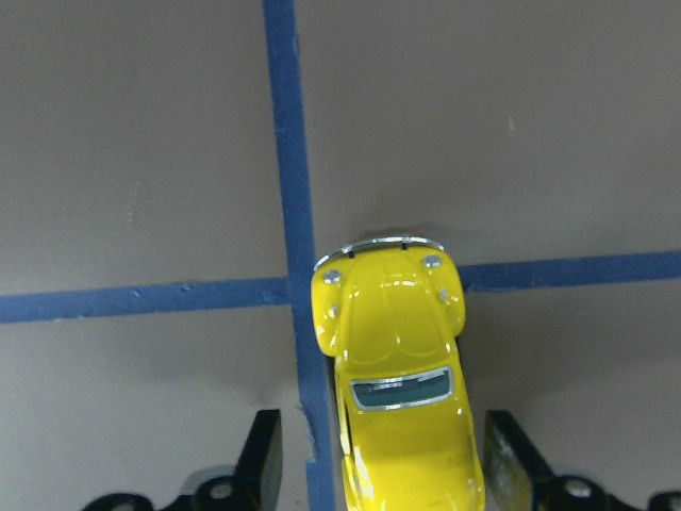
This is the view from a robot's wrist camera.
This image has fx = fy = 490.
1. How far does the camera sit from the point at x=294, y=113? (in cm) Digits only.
16.3
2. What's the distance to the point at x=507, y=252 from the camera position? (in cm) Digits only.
17.1
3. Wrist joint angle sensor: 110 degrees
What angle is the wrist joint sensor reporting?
110 degrees
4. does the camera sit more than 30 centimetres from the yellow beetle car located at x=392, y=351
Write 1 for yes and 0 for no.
0
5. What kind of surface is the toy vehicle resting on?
A flat, plain greyish-brown surface
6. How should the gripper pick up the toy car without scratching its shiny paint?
Close the jaws gently on both sides of its body and lift it straight up.
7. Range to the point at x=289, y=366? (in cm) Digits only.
17.6
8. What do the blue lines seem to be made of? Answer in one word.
Tape
